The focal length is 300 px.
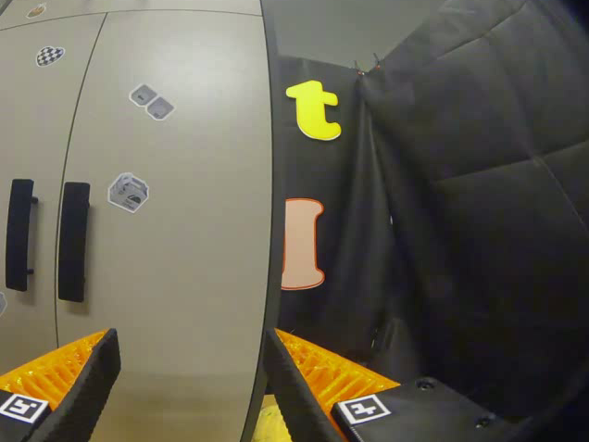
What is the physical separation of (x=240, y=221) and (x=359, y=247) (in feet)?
2.331

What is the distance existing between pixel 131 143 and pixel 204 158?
0.090m

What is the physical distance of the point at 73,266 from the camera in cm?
24.2

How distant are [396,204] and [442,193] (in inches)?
7.07

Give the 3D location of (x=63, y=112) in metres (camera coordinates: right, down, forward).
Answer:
(-0.280, -0.160, 0.267)

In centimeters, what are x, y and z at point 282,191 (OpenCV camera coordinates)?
(-1.3, -3.9, 35.3)

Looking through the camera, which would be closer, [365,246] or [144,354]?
[144,354]

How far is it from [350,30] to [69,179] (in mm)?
1276

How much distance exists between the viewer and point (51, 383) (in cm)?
6.6

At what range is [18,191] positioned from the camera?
218 millimetres

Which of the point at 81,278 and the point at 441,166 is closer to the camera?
the point at 81,278

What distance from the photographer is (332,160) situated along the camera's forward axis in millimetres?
1103

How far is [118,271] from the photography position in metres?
0.285

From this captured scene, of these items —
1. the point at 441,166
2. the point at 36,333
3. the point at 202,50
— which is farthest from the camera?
the point at 441,166

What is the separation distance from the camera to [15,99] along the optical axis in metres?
0.239

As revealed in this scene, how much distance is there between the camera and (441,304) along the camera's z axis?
0.612 metres

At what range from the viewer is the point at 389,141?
806 millimetres

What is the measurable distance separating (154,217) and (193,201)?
0.049 meters

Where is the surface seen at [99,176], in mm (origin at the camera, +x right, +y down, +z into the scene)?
(-220, -58, 283)

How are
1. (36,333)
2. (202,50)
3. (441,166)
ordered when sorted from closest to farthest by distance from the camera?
(36,333) → (202,50) → (441,166)

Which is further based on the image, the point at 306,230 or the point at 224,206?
the point at 306,230

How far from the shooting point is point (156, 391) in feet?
0.950

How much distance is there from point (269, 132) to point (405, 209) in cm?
52.3
